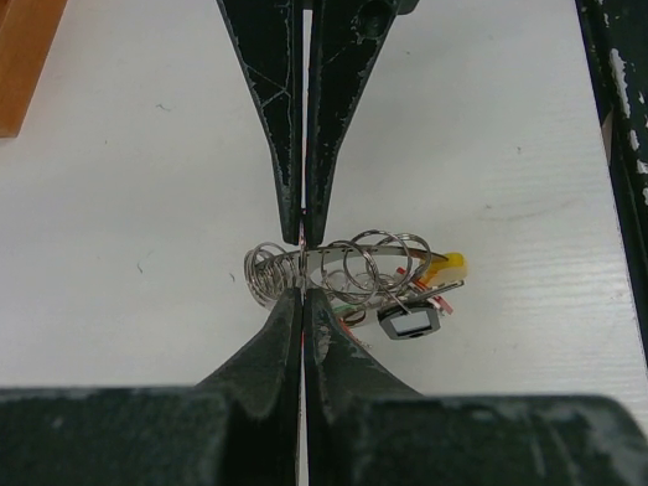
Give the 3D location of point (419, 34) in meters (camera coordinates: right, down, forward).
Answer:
(0.066, -0.145, 0.335)

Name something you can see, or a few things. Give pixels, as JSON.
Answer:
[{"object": "small dark tag", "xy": [409, 324]}, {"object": "keyring", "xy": [368, 264]}]

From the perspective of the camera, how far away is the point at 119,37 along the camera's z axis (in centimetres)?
43.6

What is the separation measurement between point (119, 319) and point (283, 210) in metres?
0.239

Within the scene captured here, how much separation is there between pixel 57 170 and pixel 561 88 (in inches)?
15.38

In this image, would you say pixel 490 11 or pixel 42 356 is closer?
pixel 490 11

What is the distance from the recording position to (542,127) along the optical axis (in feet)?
0.943

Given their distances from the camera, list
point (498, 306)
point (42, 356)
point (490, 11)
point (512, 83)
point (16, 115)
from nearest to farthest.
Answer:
point (498, 306) → point (512, 83) → point (490, 11) → point (42, 356) → point (16, 115)

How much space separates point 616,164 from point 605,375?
0.114 metres

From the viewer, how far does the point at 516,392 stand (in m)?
0.248

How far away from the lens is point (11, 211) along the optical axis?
16.05 inches

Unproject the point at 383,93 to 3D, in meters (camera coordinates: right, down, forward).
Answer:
(0.040, -0.102, 0.328)

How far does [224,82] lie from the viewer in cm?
37.7

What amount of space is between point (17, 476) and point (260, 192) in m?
0.309

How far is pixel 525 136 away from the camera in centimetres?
28.9

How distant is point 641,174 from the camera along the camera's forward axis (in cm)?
26.1

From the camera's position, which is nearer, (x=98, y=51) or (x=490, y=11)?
(x=490, y=11)

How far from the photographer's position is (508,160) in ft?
0.943
